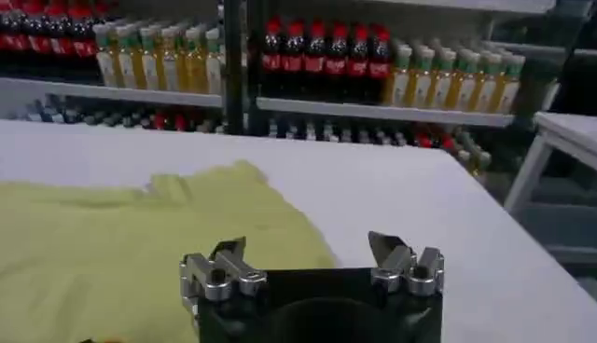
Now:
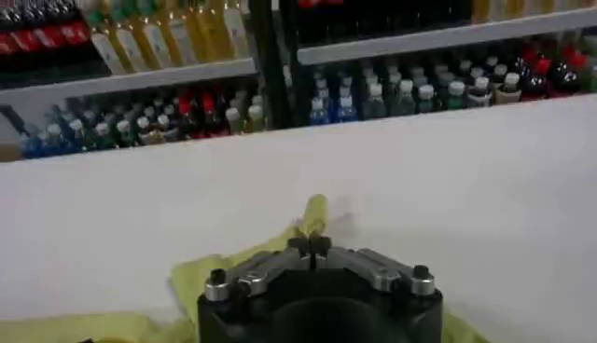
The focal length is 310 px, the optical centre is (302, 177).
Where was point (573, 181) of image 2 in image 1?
[363, 177]
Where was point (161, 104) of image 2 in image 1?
[138, 117]
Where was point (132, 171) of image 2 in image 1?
[126, 140]
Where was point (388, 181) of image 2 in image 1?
[275, 165]
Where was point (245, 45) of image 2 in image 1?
[218, 86]
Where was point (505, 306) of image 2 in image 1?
[302, 210]
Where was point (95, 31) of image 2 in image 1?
[101, 50]
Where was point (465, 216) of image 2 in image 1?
[305, 182]
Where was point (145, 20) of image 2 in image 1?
[145, 51]
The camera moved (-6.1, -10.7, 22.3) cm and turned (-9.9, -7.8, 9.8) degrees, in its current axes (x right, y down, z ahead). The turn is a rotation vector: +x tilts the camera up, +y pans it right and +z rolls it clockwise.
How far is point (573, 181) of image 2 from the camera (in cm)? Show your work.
Match in image 1: (363, 177)
Lens distortion: small
With the camera's turn undone = (363, 177) rotated by (9.9, 7.8, -9.8) degrees = (404, 107)
Parallax in x = 404 - 573 = -169 px
Pixels from centre = 404 - 302 = 102 px
Depth = (focal length * move right - pixels from centre * move ahead) / parallax = (310 * (-6.1) - 102 * 22.3) / (-169) = (-1891 - 2274.6) / (-169) = -4165.6 / (-169) = 24.6 cm
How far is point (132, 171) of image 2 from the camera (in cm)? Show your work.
Match in image 1: (126, 140)
Lens distortion: small
With the camera's turn undone = (126, 140) rotated by (9.9, 7.8, -9.8) degrees = (166, 115)
Parallax in y = 115 - 171 = -56 px
Pixels from centre = 115 - 177 = -62 px
Depth = (focal length * move down - pixels from centre * move ahead) / parallax = (310 * (-10.7) - (-62) * 22.3) / (-56) = (-3317 - (-1382.6)) / (-56) = -1934.4 / (-56) = 34.5 cm
